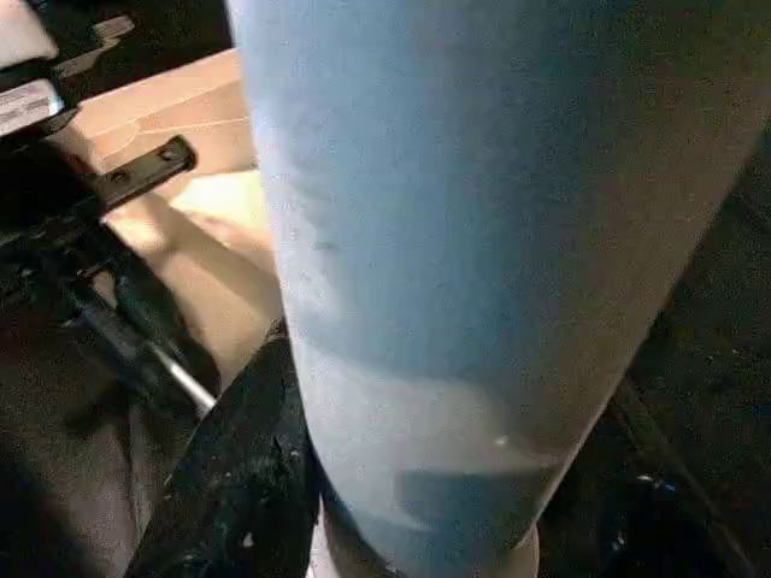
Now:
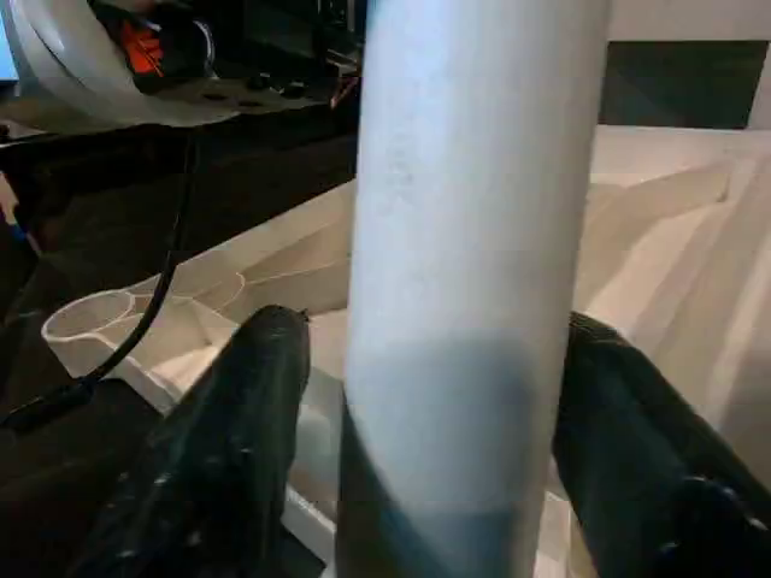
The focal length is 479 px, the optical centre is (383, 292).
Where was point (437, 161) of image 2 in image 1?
moved
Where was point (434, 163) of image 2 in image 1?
moved
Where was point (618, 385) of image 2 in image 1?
on the gripper
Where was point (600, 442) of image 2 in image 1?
on the gripper
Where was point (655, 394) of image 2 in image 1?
on the gripper
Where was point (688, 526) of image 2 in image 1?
on the gripper
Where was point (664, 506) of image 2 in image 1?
on the gripper
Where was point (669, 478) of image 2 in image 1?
on the gripper
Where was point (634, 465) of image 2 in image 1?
on the gripper
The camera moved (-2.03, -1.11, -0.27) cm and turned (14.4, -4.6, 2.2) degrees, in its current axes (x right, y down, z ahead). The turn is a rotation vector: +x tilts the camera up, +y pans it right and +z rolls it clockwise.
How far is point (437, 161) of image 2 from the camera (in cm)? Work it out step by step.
Same point in image 1: it moved, so can't triangulate
Estimated depth ≈ 6.5 cm
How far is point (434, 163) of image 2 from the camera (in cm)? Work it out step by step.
Same point in image 1: it moved, so can't triangulate
Estimated depth ≈ 6.5 cm
